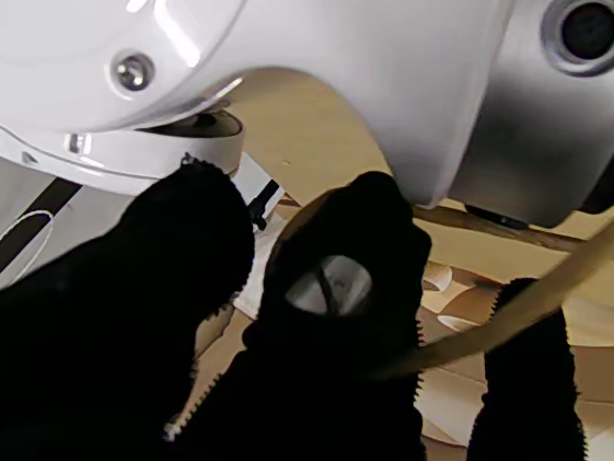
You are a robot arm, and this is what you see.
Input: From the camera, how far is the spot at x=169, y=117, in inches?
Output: Roughly 4.1 inches from the viewpoint.
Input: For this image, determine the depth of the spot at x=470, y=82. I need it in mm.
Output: I'd say 91 millimeters.
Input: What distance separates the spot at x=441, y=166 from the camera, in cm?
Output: About 10.2 centimeters.
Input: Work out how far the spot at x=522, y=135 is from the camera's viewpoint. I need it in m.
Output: 0.095 meters.
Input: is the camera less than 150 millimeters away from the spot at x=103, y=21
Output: yes
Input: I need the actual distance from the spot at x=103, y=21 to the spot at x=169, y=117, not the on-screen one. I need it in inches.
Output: Just about 0.8 inches.
